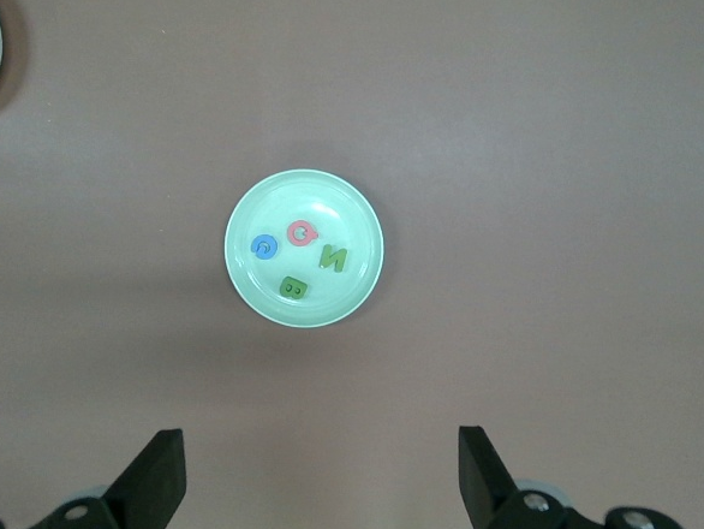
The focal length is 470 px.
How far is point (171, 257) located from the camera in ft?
1.99

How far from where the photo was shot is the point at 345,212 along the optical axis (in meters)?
0.59

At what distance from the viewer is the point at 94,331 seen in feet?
2.04

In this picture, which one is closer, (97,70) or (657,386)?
(97,70)

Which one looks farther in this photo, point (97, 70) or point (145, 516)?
point (97, 70)

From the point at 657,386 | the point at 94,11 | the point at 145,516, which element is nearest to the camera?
the point at 145,516

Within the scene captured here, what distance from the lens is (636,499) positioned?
0.65 metres

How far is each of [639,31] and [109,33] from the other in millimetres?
654

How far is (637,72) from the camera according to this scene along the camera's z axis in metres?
0.57

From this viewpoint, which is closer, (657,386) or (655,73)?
(655,73)

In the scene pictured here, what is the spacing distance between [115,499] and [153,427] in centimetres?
59.2

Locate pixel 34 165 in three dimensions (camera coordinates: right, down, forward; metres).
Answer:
(-0.409, -0.128, 0.593)

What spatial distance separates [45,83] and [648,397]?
0.89 meters

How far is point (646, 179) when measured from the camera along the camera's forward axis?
0.59 metres

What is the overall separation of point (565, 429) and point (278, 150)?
0.54 metres

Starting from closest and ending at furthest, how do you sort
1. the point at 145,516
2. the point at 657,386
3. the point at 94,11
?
the point at 145,516
the point at 94,11
the point at 657,386

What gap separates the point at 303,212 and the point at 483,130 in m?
0.25

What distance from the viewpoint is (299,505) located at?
652 mm

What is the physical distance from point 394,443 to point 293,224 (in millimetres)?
328

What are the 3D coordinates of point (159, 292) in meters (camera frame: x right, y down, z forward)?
(-0.255, 0.037, 0.614)

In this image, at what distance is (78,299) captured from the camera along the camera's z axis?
24.24 inches

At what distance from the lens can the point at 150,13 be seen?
570 mm

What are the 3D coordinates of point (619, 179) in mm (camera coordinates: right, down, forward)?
(341, -108, 589)
